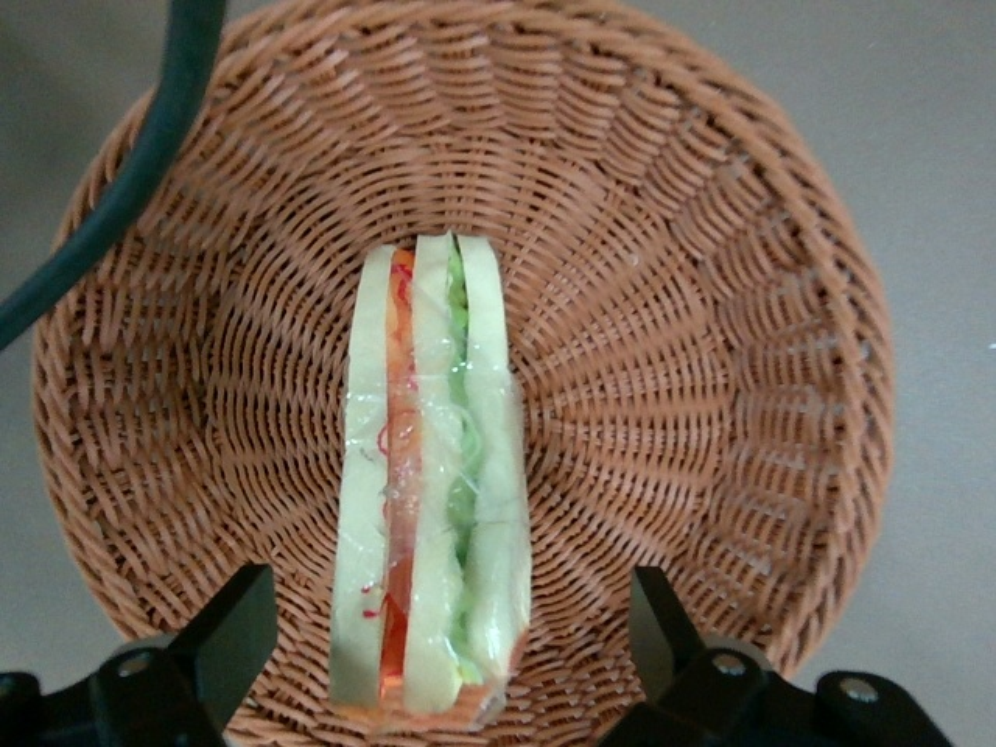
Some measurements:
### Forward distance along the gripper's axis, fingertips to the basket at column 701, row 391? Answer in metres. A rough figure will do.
Still 0.08 m.

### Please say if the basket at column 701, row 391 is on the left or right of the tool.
The basket at column 701, row 391? right.

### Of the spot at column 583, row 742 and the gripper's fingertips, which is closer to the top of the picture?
The gripper's fingertips are closer to the top edge than the spot at column 583, row 742.

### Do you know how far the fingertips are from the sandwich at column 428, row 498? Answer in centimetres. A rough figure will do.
2 cm away.

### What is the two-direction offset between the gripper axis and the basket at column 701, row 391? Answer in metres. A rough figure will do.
Shift 0.09 m right and 0.04 m up.

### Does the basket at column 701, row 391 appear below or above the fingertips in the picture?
In the picture, the basket at column 701, row 391 is above the fingertips.

